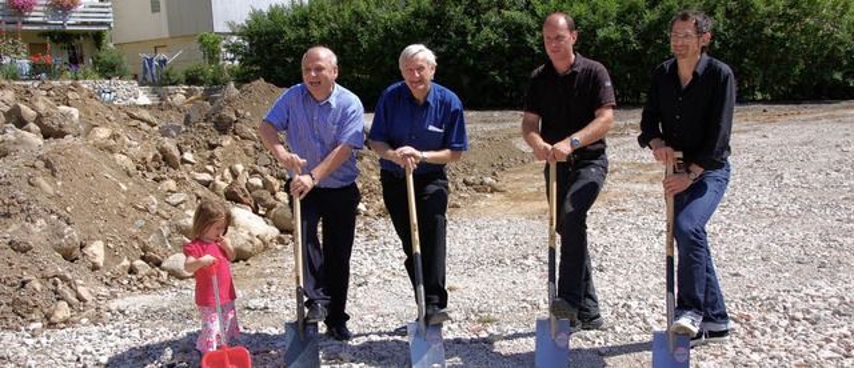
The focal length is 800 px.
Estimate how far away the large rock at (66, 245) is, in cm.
656.6
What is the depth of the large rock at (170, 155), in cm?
913.3
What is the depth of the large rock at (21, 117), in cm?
896.1
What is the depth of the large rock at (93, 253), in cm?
675.4
